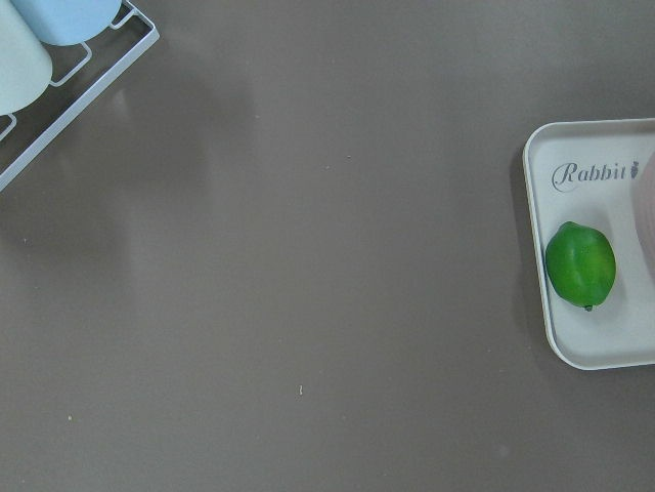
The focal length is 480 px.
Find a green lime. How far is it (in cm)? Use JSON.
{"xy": [580, 263], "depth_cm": 38.1}
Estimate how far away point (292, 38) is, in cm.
44.0
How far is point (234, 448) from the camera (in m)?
0.387
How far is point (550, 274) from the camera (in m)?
0.404
